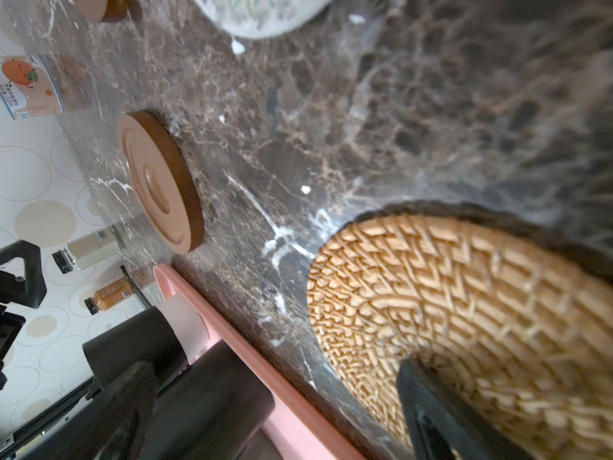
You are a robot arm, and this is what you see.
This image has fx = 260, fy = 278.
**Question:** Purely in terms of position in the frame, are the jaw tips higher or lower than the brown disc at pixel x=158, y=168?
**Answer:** Lower.

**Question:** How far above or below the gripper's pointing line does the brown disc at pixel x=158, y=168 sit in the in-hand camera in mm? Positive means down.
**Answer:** -42

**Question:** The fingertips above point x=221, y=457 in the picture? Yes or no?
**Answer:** Yes.

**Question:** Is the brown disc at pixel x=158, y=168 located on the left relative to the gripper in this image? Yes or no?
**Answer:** Yes.

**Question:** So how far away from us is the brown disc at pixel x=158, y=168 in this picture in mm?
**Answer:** 179

